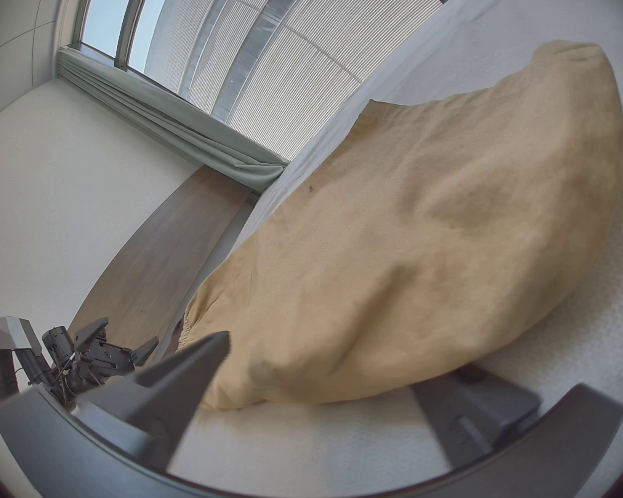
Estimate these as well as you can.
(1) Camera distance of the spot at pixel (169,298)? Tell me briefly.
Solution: 75.9 cm or so.
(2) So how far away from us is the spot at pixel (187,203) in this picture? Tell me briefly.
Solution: I'd say 99.8 cm.
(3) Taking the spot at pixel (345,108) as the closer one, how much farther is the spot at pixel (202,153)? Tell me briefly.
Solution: Looks like 48.2 cm.
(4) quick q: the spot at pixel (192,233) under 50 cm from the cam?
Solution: no
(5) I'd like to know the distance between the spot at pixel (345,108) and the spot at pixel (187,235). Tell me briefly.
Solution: ~94.6 cm
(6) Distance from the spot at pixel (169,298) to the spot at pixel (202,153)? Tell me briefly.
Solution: Straight line: 86.6 cm.
